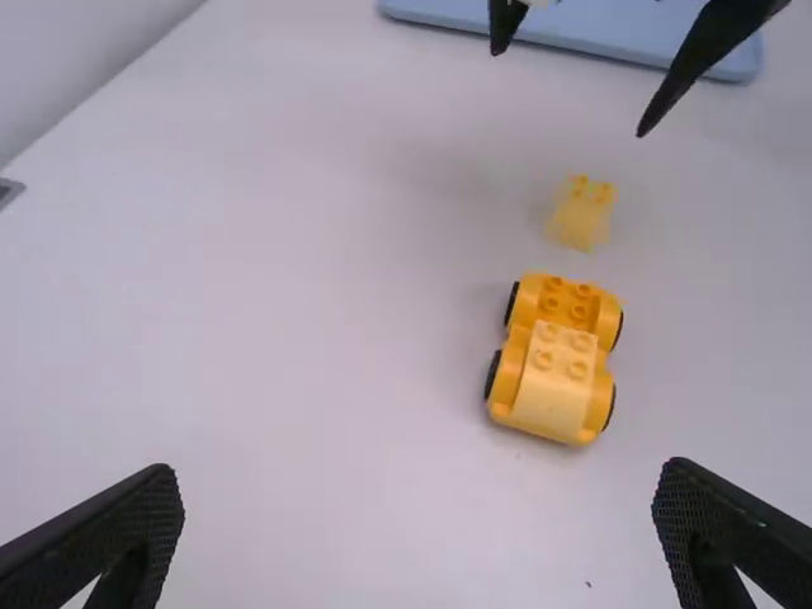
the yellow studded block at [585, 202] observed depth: 12.8 inches
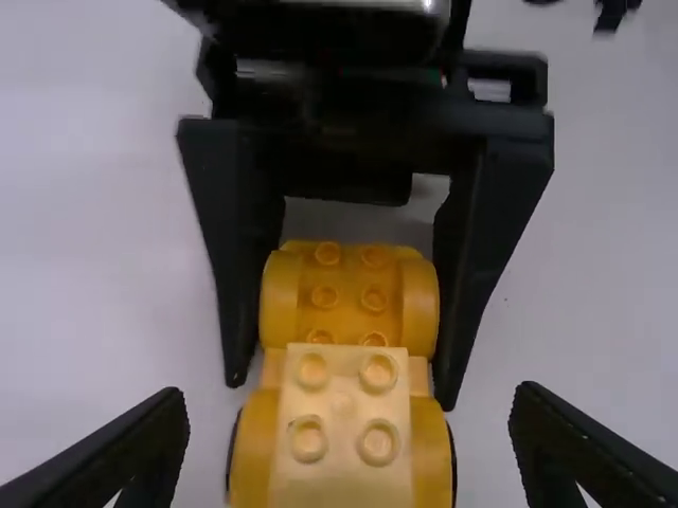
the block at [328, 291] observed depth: 5.4 inches
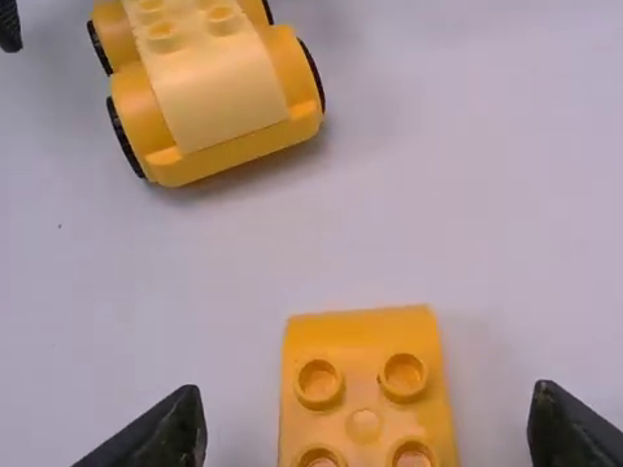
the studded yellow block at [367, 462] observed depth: 3.6 inches
